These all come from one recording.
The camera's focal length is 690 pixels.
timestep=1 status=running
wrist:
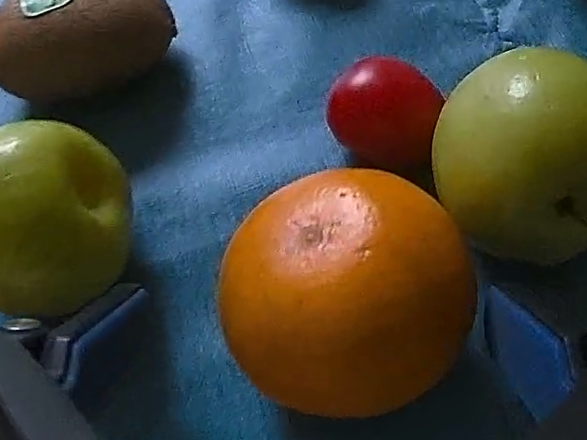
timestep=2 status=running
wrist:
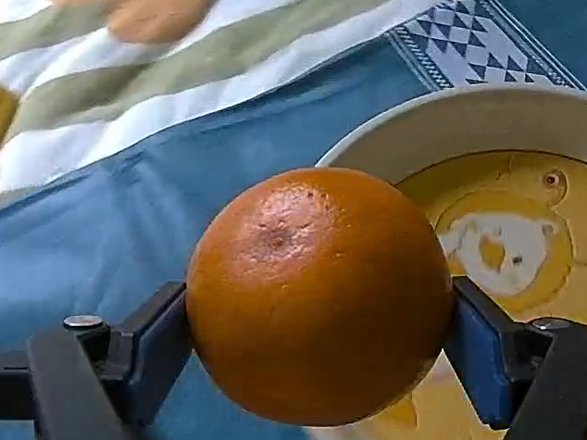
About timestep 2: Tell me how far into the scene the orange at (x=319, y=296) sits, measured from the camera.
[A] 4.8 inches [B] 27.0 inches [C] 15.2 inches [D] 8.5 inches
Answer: A
